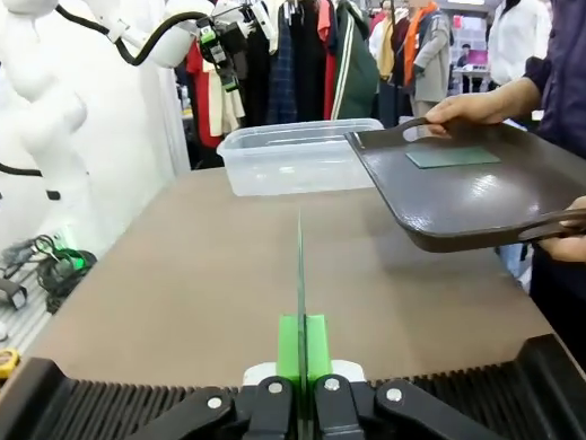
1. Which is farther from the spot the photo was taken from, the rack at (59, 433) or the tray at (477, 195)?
the tray
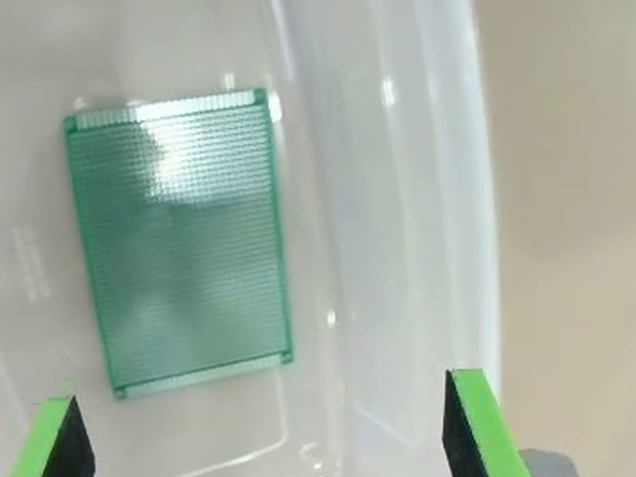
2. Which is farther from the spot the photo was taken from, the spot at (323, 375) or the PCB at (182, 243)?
the spot at (323, 375)
